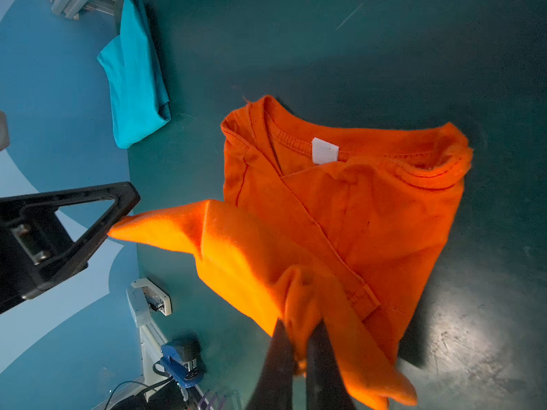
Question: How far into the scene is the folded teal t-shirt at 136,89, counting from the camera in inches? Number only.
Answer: 16.3

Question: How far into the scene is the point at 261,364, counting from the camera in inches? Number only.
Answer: 12.8

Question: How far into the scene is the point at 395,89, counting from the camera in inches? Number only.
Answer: 6.1

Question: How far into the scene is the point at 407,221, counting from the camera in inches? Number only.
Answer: 5.8

